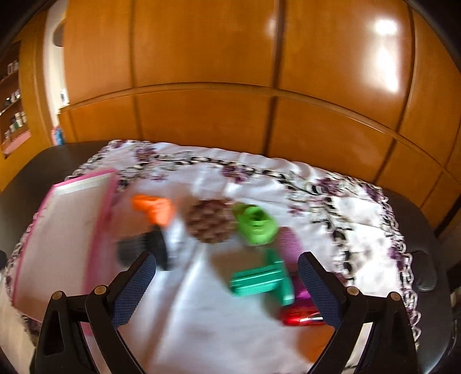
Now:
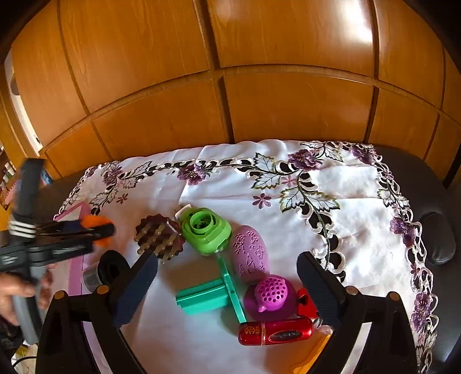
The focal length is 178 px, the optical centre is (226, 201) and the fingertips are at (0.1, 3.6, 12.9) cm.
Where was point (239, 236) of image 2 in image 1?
[284, 234]
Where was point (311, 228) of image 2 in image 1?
[331, 240]
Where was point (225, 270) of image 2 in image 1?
[278, 258]
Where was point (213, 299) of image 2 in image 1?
[267, 281]
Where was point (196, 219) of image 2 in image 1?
[251, 212]
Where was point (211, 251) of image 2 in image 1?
[263, 241]
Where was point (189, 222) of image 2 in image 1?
[243, 214]
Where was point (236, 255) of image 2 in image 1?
[283, 248]
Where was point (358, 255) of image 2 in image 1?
[364, 267]
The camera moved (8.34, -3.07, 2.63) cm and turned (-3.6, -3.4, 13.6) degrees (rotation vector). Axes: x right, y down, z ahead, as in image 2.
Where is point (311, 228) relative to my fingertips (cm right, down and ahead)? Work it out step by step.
Same point in image 1: (331, 240)
Lens distortion: too large to triangulate
Depth ~ 21.3 cm
Right of the camera ~ 11.1 cm
Down from the camera ~ 3.6 cm
Offset = (right, down, depth) - fingertips = (11.1, 3.6, 21.3) - (0.1, 3.6, 12.9) = (11.0, 0.0, 8.4) cm
Between the fingers? no
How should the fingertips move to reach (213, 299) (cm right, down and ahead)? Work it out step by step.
Same point in image 1: (267, 281)
Lens distortion: too large to triangulate
Depth ~ 14.8 cm
Right of the camera ~ -1.2 cm
Down from the camera ~ 9.3 cm
Offset = (right, down, depth) - fingertips = (-1.2, 9.3, 14.8) - (0.1, 3.6, 12.9) = (-1.3, 5.7, 1.9) cm
Between the fingers? no
